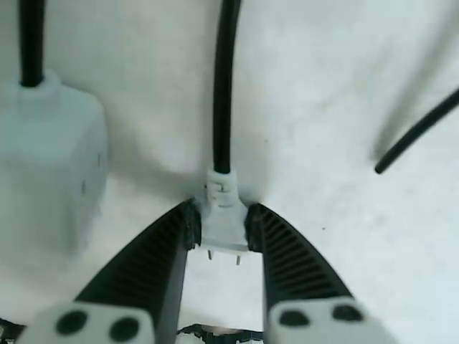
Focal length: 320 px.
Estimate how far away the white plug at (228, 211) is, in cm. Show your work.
True size ≈ 1.8 cm
Endpoints: (199, 212), (247, 211)
Size in pixels = √((247 − 199)² + (212 − 211)²) = 48 px
Depth = focal length × true size / size in pixels = 320 × 1.8 / 48 = 12.0 cm
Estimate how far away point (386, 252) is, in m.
0.143
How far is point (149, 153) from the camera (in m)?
0.108
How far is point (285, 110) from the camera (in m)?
0.091
